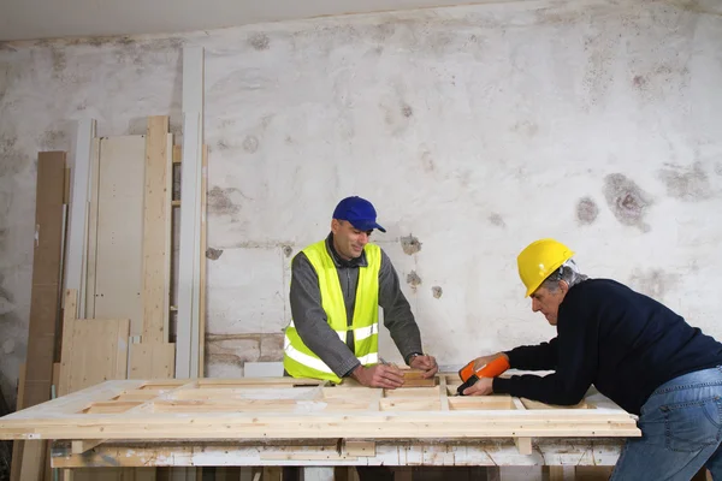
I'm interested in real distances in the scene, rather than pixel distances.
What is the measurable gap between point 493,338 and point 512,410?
192 cm

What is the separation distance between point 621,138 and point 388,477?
269cm

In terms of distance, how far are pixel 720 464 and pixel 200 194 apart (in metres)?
3.33

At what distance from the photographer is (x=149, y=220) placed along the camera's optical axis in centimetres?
420

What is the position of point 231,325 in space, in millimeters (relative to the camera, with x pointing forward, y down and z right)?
(4227, 586, -894)

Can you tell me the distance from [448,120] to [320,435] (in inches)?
106

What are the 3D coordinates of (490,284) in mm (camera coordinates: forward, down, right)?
(4094, 294, 866)

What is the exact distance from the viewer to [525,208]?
4.11 meters

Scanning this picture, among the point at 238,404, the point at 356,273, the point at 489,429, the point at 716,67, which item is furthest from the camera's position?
the point at 716,67

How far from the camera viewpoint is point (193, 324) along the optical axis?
4117mm

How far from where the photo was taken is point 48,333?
13.8 feet

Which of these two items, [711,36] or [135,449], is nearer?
[135,449]

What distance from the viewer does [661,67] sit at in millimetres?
4102

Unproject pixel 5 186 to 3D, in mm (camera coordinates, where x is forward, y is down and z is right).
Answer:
(4535, -397, -2636)

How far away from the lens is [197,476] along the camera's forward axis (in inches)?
158

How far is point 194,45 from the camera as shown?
4.43 metres

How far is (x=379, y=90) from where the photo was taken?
168 inches

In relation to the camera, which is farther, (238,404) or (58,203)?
(58,203)

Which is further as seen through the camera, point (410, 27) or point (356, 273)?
point (410, 27)

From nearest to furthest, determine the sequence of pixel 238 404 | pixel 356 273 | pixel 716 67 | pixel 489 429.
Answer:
1. pixel 489 429
2. pixel 238 404
3. pixel 356 273
4. pixel 716 67

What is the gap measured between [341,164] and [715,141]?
2489 mm

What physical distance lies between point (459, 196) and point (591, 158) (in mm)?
916

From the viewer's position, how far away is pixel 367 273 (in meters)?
3.15
